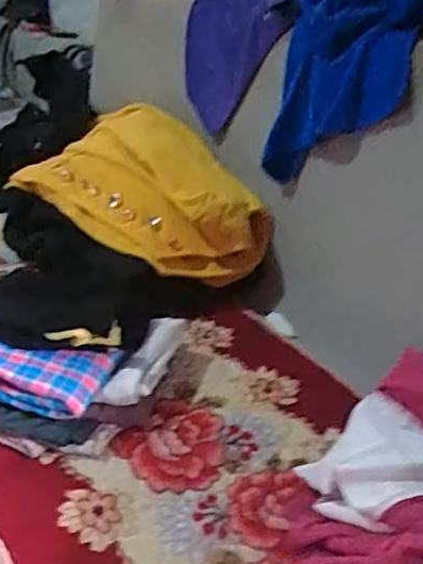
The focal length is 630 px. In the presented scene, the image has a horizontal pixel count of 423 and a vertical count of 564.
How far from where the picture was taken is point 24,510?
2.302 ft

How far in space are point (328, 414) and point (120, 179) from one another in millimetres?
542

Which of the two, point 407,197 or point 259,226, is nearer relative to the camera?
point 407,197

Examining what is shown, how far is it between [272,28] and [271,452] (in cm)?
63.2

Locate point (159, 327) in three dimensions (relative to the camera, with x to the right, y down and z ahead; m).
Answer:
(-0.072, 0.064, 0.873)

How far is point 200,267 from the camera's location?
98.2 cm

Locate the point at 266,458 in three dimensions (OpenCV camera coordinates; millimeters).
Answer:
(67, 214, 743)

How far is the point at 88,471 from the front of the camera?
72.1 cm

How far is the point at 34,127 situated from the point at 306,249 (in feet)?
2.615

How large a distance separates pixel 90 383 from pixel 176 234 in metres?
0.303

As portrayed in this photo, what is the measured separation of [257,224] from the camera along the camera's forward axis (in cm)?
96.0

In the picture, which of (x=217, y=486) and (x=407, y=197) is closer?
(x=217, y=486)

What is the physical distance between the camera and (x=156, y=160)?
43.80 inches

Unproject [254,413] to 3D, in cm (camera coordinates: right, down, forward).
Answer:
(5.7, 17.3, 80.9)

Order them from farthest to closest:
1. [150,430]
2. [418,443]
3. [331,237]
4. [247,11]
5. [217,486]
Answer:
[247,11] > [331,237] > [150,430] > [217,486] > [418,443]

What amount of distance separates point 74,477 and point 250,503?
20.9 centimetres

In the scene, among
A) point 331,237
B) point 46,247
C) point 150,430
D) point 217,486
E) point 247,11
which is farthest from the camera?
point 46,247

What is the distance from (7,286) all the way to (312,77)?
500 millimetres

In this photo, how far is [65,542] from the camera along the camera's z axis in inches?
25.60

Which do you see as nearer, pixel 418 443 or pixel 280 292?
pixel 418 443

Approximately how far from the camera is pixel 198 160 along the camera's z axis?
1.074 m

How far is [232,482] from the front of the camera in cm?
71.4

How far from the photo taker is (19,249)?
3.824 feet
